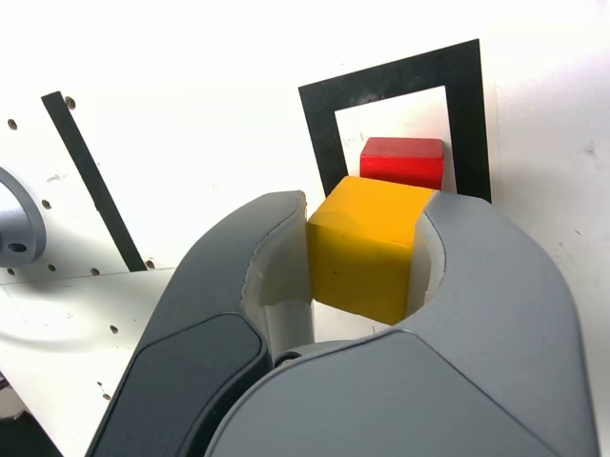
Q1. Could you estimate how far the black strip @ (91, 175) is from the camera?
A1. 28.8 cm

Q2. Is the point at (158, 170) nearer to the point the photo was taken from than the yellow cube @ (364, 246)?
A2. Nope

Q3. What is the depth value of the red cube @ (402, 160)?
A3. 18.1 cm

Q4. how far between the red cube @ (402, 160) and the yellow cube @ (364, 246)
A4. 8.2 cm

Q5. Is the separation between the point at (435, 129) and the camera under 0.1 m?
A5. Nope

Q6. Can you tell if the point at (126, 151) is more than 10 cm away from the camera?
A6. Yep

